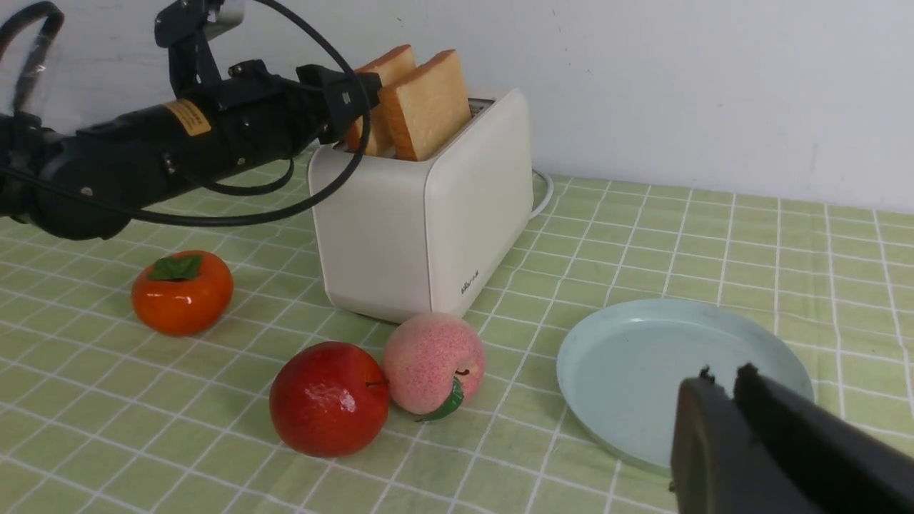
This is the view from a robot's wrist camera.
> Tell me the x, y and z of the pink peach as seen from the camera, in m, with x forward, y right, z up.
[0.462, -0.027, -0.060]
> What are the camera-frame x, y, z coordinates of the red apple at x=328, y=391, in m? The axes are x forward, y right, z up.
[0.437, -0.096, -0.083]
